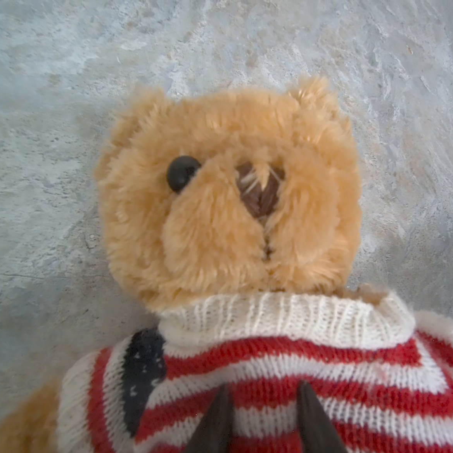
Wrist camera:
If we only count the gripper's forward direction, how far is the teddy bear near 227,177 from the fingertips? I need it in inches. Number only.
1.4

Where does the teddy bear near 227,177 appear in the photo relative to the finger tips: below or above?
above

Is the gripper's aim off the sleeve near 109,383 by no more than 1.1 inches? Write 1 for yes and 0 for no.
0

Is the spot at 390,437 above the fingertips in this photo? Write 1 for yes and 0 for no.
0

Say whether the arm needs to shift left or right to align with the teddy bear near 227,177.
left

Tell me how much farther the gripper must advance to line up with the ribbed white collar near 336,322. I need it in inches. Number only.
0.3

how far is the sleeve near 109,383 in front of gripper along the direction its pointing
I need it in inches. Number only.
0.3

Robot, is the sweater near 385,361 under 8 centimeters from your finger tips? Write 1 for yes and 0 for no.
1

